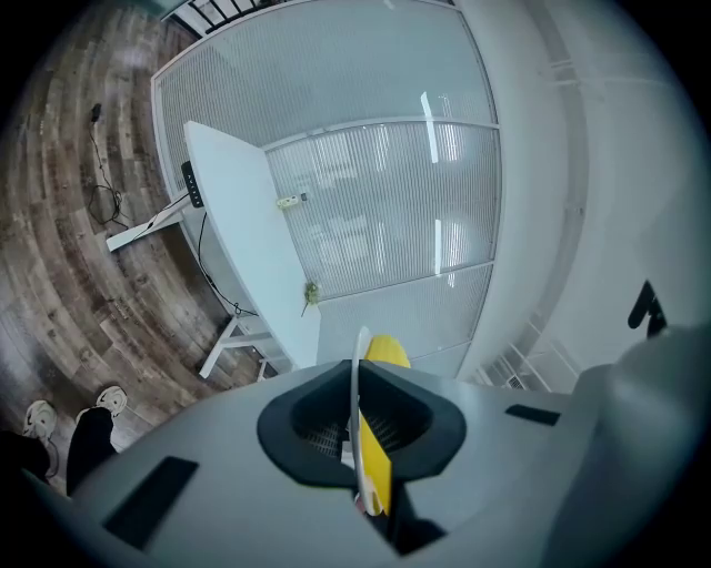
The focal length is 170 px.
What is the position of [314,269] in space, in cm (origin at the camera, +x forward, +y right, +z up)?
(117.4, -29.6, 9.6)

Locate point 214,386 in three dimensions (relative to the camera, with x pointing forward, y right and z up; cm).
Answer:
(91.5, -106.3, -78.7)

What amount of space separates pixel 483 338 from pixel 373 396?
2.591 m

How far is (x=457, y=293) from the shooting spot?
1.426 meters

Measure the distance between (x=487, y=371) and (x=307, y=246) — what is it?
12.353ft

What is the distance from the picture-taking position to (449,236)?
1149 mm

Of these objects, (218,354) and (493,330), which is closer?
(218,354)

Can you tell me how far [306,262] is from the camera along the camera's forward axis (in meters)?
1.142

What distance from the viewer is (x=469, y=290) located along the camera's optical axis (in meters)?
1.428

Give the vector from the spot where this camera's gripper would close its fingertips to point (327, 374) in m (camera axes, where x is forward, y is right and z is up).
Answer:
(-0.024, -0.024, 0.002)

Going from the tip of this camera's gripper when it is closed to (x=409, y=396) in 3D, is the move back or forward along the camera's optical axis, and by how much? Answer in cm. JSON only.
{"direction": "back", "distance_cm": 4.6}

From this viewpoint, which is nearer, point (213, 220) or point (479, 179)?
point (213, 220)

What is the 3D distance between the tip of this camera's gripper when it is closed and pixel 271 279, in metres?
0.684

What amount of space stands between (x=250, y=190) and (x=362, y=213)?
64.9cm

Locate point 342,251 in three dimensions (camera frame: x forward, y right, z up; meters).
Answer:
(1.130, -0.093, 0.213)

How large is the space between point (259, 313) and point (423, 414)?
2.041ft

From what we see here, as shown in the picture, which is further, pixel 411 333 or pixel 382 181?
pixel 411 333

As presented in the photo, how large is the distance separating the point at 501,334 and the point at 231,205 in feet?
10.181

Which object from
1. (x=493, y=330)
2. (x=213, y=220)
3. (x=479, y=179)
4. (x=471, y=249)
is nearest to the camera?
(x=213, y=220)

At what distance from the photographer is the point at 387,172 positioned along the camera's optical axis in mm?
899

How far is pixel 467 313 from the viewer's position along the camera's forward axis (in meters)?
1.592

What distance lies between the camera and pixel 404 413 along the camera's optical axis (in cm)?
6.6

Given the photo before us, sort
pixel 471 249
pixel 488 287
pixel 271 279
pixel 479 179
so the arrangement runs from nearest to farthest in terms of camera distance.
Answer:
1. pixel 271 279
2. pixel 479 179
3. pixel 471 249
4. pixel 488 287

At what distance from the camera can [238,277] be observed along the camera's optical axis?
47.4 cm

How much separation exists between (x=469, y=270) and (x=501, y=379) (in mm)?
2623

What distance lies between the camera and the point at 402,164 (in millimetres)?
882

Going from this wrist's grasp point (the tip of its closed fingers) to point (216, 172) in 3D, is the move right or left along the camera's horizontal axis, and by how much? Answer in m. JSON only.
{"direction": "left", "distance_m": 0.445}
